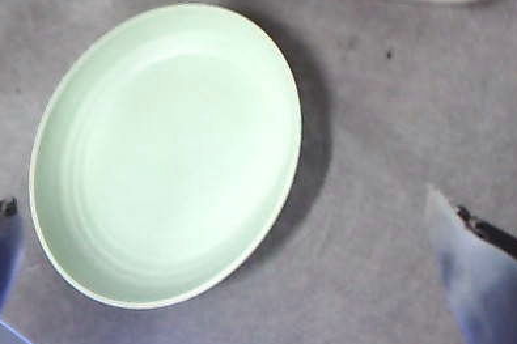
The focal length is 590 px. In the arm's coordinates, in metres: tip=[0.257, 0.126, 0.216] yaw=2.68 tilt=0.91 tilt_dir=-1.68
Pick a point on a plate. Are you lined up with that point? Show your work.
Plate: at (169, 141)
Where the gripper would land, going straight down: (390, 317)
Error right in the image ≈ -0.131 m
Error up in the image ≈ 0.113 m
Image right, in the arm's axes = (cos(yaw), sin(yaw)) = (cos(2.68), sin(2.68)) = (-0.895, 0.445)
Image up, in the arm's axes = (-sin(yaw), cos(yaw)) = (-0.445, -0.895)
Move = error right × image right + error up × image up = -0.131 × (-0.895, 0.445) + 0.113 × (-0.445, -0.895) = (0.067, -0.159) m
Target = tip + move = (0.257, 0.126) + (0.067, -0.159) = (0.324, -0.033) m
Length of the move = √(0.067² + (-0.159)²) = 0.173 m
Lined up (within 0.02 m)? 0.173 ≥ 0.02, so no
